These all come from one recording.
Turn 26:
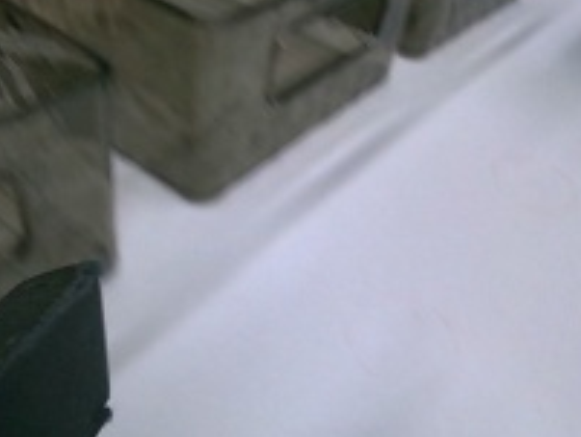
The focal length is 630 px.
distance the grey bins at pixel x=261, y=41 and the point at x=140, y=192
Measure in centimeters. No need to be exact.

8 centimeters

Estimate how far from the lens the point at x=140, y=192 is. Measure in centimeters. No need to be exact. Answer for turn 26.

25 centimeters

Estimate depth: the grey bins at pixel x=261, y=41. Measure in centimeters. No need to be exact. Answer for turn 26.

22 centimeters

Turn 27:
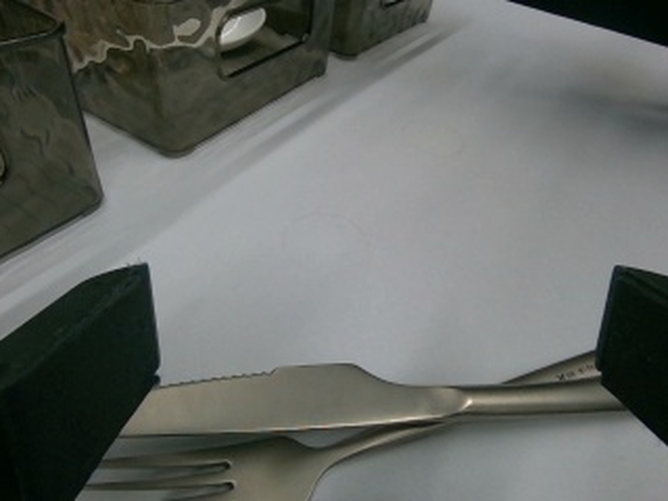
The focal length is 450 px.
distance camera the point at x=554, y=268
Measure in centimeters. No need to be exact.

22 centimeters

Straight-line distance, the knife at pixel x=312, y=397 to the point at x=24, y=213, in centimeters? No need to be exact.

13 centimeters

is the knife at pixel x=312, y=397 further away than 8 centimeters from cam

Yep

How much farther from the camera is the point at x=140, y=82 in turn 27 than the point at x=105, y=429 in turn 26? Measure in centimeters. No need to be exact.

3 centimeters

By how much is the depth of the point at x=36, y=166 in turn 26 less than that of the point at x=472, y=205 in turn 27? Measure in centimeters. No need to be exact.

8 centimeters

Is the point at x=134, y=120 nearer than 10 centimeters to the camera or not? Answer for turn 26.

Nope

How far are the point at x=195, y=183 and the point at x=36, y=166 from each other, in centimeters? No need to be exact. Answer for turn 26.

8 centimeters

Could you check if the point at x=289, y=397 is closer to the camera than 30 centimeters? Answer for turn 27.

Yep

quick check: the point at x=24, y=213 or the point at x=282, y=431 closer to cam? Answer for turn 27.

The point at x=282, y=431

